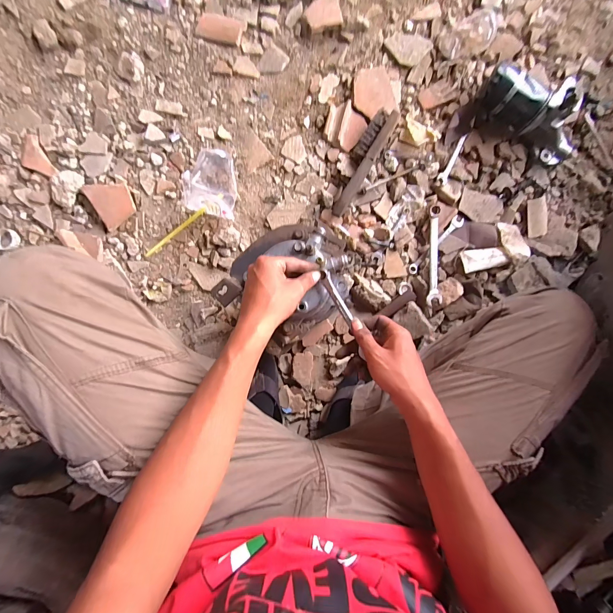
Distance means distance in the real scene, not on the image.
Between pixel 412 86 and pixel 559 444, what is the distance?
2.425ft

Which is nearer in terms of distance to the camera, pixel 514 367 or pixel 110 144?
pixel 514 367

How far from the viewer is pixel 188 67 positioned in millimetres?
616

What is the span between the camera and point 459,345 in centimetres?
45.5

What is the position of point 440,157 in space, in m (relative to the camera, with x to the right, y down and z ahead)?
(0.278, -0.309, 0.646)

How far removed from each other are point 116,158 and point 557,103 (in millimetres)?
833

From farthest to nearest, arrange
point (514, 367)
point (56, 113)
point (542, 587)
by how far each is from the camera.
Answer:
point (56, 113) → point (514, 367) → point (542, 587)

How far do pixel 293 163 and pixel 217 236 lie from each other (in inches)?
8.46

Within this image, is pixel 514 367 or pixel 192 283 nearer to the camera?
pixel 514 367

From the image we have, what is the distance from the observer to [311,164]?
2.101 ft

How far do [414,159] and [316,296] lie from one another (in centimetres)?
40.6

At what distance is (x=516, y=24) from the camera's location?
2.138 ft

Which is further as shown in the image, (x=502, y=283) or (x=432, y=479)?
(x=502, y=283)

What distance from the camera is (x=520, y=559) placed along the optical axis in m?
0.307

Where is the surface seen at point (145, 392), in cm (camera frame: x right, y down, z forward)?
(-17.1, 9.1, 33.2)

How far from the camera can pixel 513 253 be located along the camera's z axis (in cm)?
63.3

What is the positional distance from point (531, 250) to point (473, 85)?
0.363m

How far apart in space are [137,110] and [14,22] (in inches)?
10.46

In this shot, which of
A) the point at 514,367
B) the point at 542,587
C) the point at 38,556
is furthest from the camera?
the point at 38,556

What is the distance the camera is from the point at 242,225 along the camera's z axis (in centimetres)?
64.9

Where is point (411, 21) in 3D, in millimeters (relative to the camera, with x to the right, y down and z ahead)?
(216, -586, 642)

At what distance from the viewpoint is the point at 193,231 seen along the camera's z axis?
634 millimetres

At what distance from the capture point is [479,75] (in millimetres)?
647
